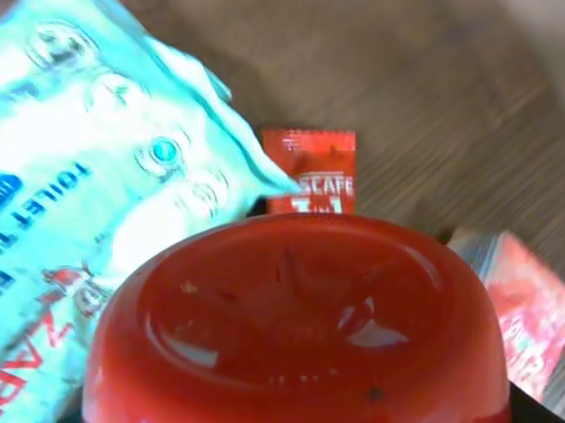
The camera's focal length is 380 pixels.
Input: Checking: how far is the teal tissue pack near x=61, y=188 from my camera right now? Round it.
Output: ~10 cm
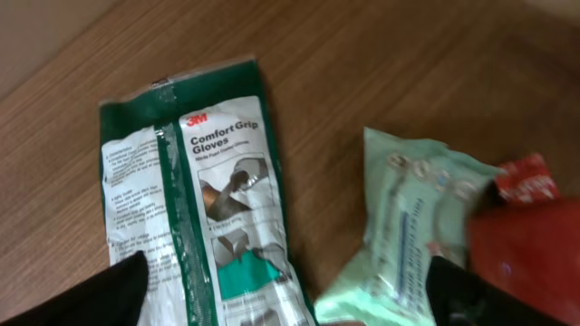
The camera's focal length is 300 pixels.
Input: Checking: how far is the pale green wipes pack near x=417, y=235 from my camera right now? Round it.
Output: ~17 cm
